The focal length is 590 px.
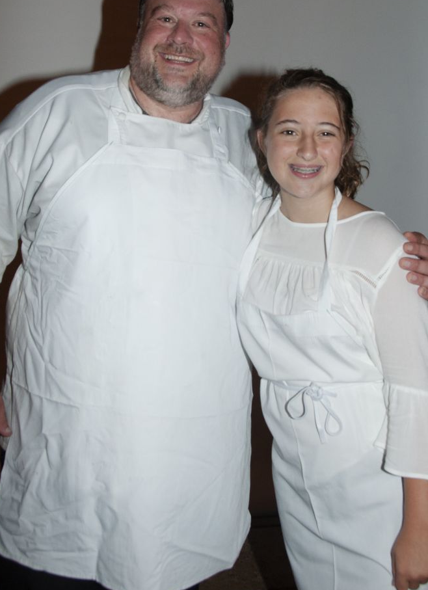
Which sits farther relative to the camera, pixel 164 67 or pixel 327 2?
pixel 327 2

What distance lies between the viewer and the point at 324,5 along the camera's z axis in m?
2.09

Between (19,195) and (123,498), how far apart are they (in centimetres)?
67

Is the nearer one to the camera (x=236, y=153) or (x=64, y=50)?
(x=236, y=153)

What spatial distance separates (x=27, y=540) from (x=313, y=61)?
1.81 m

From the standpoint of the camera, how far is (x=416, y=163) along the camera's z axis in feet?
7.15

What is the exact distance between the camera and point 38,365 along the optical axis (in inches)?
48.4

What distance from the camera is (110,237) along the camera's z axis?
1.21 metres

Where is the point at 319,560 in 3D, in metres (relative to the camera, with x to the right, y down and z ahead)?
(0.22, 0.56, 1.25)

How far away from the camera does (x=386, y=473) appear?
3.76 ft

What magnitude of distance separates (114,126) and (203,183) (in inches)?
8.9

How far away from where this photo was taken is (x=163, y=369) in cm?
122

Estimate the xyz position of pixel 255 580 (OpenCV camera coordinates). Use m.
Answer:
(0.15, 1.02, 2.11)

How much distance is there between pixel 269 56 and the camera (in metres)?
2.14

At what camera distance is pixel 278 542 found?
91.6 inches

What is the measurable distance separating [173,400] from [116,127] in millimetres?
592

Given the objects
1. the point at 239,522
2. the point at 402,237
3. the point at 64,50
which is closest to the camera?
the point at 402,237

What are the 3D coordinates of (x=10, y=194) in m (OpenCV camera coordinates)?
(-0.44, -0.22, 1.24)

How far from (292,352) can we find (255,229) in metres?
0.32

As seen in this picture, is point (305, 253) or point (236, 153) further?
point (236, 153)

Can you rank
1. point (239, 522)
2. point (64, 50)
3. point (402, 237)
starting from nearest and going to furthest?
point (402, 237), point (239, 522), point (64, 50)

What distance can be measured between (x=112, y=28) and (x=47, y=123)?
1.04 m

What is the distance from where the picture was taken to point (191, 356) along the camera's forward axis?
124 centimetres
